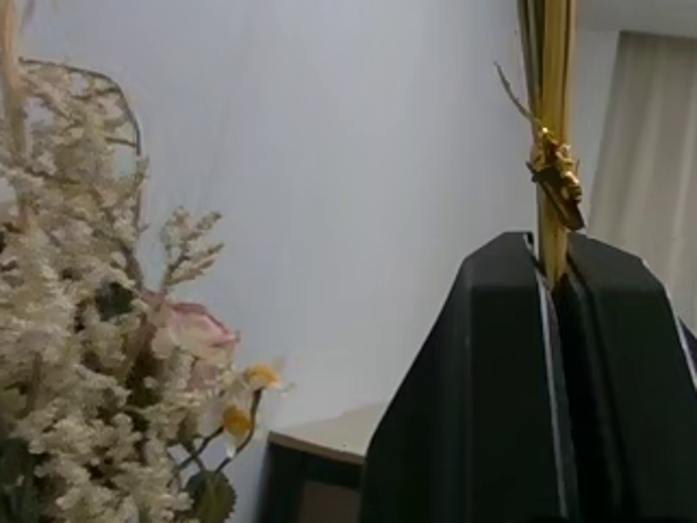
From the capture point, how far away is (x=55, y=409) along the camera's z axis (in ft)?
0.71

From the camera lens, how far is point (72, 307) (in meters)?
0.22

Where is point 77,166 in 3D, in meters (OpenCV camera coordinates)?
(-0.073, -0.027, 0.247)

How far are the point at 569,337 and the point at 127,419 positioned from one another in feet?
0.54

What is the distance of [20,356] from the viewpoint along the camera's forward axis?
224mm

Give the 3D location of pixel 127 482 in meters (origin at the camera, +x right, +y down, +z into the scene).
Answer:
(-0.053, 0.053, 0.220)

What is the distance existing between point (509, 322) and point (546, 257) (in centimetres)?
1.5

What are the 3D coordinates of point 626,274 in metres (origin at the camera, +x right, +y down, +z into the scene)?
(0.025, 0.001, 0.075)

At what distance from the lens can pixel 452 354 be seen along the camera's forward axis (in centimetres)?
6.9

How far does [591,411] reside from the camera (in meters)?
0.07

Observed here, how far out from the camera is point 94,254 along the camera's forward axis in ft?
0.80

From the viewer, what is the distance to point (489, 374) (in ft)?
0.22

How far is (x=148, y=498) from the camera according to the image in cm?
22.3

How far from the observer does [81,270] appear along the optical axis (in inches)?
9.51

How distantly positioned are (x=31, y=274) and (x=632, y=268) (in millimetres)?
194
